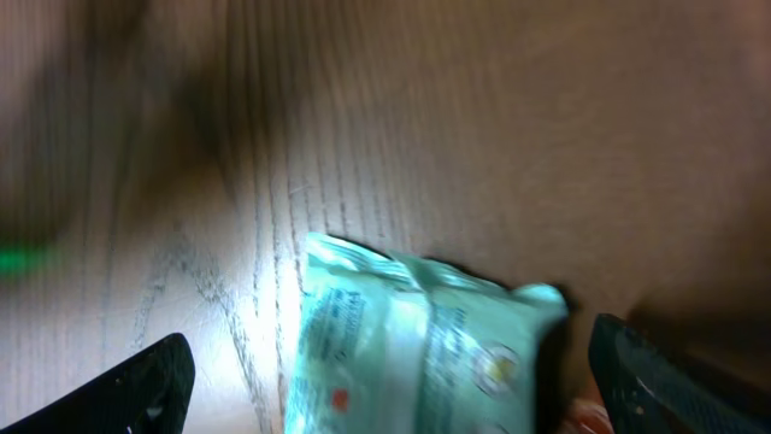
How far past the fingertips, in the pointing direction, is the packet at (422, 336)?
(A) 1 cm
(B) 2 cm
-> A
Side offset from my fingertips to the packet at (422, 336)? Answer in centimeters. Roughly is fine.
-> Right: 1 cm.
